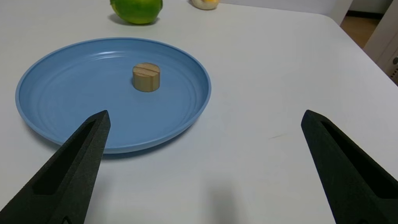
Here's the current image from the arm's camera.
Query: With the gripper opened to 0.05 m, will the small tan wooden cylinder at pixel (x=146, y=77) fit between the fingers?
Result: Yes
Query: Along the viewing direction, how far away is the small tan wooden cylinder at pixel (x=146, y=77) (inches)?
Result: 11.1
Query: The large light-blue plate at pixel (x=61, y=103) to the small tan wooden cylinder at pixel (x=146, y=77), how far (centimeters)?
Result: 9.4
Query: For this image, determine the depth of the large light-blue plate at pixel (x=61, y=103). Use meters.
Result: 0.267
